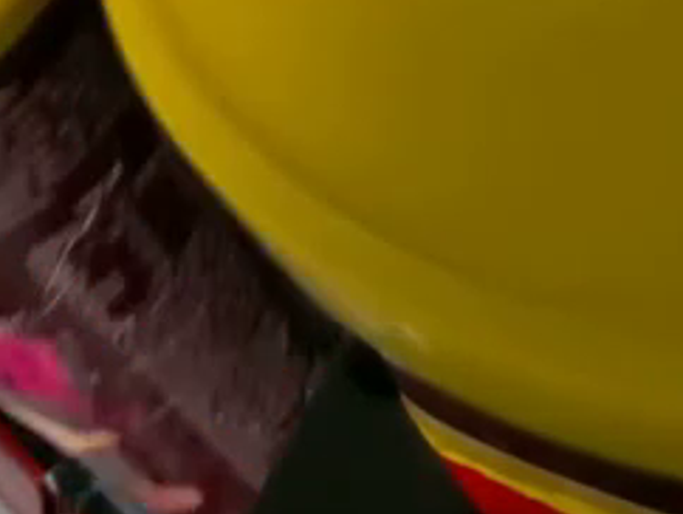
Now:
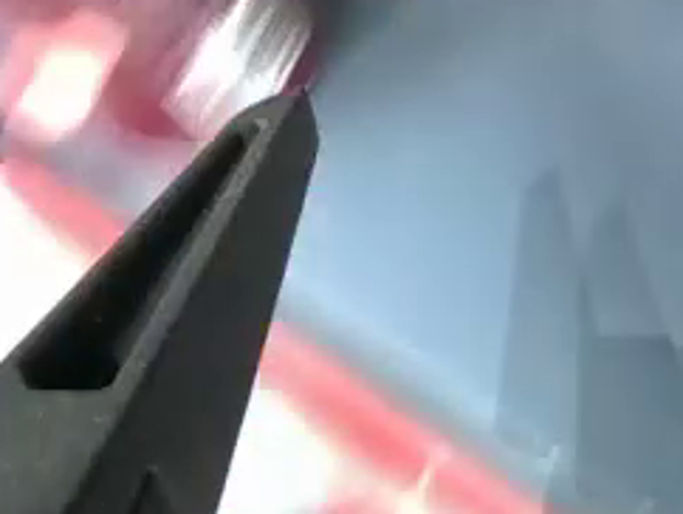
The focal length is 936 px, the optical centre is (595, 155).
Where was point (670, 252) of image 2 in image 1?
out of view
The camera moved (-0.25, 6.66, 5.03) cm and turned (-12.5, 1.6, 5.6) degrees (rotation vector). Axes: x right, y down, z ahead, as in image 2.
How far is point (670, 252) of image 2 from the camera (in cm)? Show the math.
Match in image 1: out of view, so can't triangulate
Estimated depth ≈ 21.9 cm
